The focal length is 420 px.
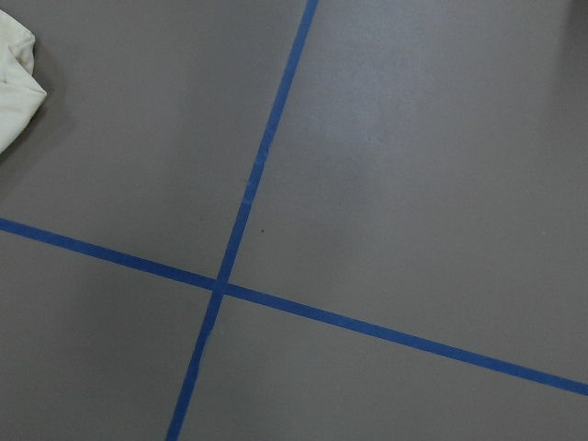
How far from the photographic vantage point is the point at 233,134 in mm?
382

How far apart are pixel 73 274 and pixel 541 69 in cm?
47.2

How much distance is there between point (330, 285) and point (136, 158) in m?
0.203

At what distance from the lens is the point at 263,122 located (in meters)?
0.386

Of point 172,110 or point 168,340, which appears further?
point 172,110

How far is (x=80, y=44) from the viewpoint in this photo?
1.255 ft

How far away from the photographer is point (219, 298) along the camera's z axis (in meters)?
0.364

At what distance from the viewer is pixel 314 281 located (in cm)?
37.2

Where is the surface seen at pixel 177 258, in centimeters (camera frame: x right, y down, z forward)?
(-10.1, 3.4, 36.5)

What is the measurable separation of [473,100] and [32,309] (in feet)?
1.423

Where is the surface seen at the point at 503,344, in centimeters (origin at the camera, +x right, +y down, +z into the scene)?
(18.5, 11.2, 37.7)

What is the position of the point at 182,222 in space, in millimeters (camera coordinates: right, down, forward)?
(-98, 3, 369)

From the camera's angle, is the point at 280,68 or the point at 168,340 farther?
the point at 280,68

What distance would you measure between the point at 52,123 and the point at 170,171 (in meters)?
0.111

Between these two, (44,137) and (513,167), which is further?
(513,167)

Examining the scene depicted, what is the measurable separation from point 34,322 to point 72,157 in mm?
143

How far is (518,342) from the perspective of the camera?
379 mm

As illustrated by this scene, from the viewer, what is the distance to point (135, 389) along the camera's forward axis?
1.149 ft

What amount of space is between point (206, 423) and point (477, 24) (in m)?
0.443

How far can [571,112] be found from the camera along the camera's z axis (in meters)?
0.410

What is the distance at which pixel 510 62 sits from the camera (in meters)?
0.412
